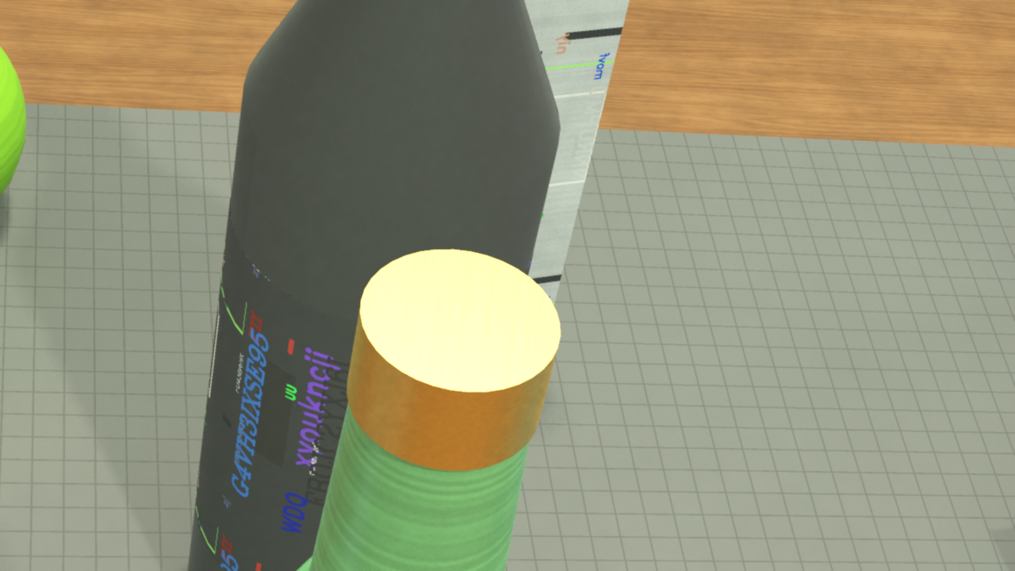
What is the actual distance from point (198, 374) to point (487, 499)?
401 millimetres

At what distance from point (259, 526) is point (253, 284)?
0.259ft

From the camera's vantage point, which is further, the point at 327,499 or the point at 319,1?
the point at 319,1

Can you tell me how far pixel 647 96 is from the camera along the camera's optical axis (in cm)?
213.1

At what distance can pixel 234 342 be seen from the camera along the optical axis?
603mm

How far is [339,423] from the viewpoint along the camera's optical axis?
0.596 m

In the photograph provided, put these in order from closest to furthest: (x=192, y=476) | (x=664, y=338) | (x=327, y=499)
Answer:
1. (x=327, y=499)
2. (x=192, y=476)
3. (x=664, y=338)

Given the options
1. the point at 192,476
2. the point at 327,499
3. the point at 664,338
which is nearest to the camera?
the point at 327,499

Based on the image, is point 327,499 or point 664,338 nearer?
point 327,499

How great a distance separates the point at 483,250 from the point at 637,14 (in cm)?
167.3

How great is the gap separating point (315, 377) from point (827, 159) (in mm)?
351

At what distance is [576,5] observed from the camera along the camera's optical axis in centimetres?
68.3

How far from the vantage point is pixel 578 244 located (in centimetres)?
83.3

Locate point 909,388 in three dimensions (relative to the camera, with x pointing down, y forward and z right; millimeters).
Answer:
(34, 808, 134)

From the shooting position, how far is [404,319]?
35.7cm

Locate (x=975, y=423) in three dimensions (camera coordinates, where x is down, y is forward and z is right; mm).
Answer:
(46, 800, 155)

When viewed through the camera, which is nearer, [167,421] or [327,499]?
[327,499]

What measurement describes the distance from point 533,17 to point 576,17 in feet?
0.045

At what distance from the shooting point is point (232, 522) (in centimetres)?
63.8

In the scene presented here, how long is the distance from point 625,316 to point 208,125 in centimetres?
16.2

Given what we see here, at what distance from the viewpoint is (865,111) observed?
216.7 cm

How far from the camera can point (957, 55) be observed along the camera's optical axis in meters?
2.253

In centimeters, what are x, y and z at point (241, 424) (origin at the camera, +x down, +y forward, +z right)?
(3.5, 61.4, -6.7)
